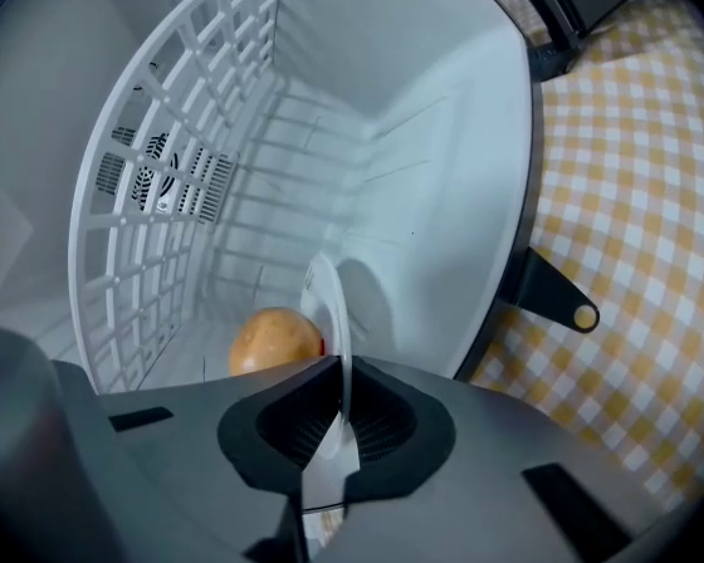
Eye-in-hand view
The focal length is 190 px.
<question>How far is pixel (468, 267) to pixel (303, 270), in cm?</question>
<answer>around 20.5 cm</answer>
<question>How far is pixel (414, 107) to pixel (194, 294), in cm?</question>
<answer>around 34.1 cm</answer>
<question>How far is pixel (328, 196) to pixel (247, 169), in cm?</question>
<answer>around 10.9 cm</answer>
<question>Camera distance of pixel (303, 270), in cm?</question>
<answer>around 24.9 cm</answer>
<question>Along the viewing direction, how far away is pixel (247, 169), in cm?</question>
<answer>around 18.8 cm</answer>
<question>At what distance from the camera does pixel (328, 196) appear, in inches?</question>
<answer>around 9.1 in</answer>
